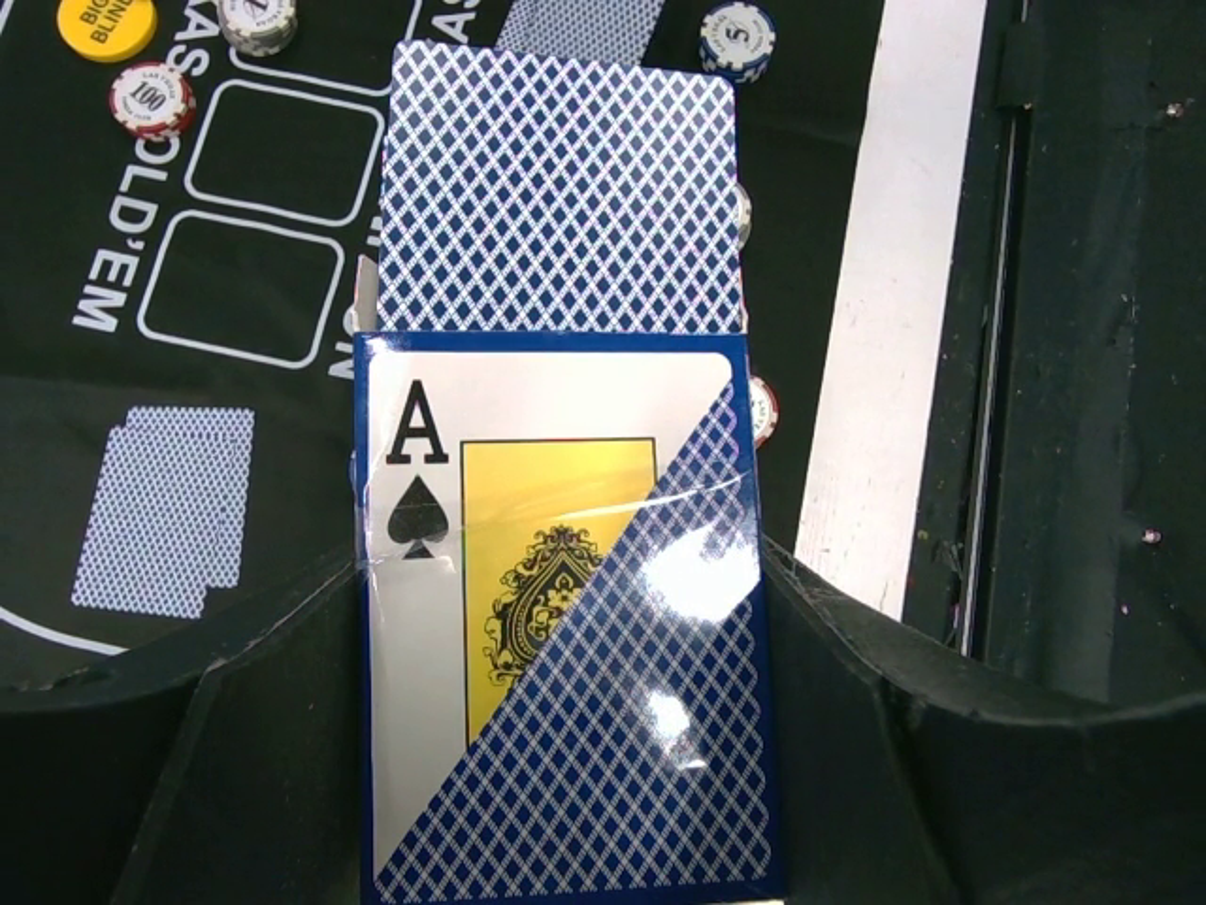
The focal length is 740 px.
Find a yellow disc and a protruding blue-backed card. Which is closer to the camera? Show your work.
Yellow disc: pixel (119, 38), depth ≈ 39.5 cm
Protruding blue-backed card: pixel (558, 193), depth ≈ 12.8 cm
Depths: 12.8 < 39.5
Closer to the camera: protruding blue-backed card
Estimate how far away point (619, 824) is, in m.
0.11
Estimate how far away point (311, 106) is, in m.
0.40
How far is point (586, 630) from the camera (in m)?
0.11
